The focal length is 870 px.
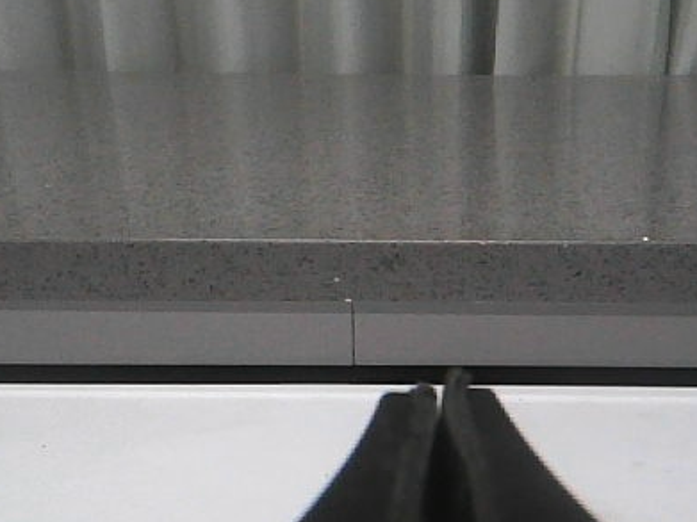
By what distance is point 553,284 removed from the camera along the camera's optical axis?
20.09 inches

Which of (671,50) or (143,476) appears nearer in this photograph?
(143,476)

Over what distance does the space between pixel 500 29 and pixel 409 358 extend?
64.4 cm

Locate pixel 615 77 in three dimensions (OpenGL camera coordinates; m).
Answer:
(0.328, 0.226, -1.046)

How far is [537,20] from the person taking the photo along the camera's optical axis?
3.542 feet

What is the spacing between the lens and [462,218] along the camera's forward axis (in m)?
0.550

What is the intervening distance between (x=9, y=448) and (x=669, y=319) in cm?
38.6

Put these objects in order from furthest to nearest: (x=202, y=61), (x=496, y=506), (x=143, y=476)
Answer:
(x=202, y=61) > (x=143, y=476) > (x=496, y=506)

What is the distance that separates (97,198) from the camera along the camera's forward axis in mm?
618

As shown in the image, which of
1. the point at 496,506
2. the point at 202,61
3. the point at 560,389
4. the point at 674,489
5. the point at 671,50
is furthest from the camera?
the point at 202,61

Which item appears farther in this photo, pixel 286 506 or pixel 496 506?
pixel 286 506

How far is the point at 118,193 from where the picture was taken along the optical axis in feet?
2.055

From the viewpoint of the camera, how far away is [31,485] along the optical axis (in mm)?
471

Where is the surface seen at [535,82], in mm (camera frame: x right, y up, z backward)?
(224, 214, -1031)

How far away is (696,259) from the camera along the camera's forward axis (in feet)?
1.619

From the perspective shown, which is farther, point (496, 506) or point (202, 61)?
point (202, 61)

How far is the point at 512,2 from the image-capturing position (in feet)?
3.471

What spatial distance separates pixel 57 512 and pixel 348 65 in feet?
2.551

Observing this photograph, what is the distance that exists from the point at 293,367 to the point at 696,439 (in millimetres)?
249

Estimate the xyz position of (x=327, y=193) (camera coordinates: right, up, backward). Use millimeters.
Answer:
(-15, 47, -612)

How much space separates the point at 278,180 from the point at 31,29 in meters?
0.657

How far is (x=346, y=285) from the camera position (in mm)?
526

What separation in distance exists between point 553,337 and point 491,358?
0.138 ft
